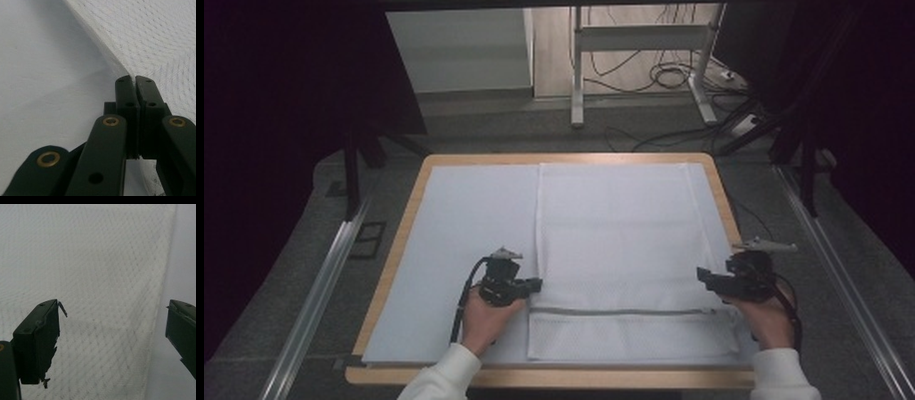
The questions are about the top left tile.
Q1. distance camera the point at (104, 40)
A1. about 12.7 centimetres

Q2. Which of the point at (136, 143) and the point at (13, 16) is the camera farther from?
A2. the point at (13, 16)

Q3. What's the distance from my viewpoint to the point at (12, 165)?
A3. about 10.0 centimetres

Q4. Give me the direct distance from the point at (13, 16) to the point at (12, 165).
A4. about 8.9 centimetres

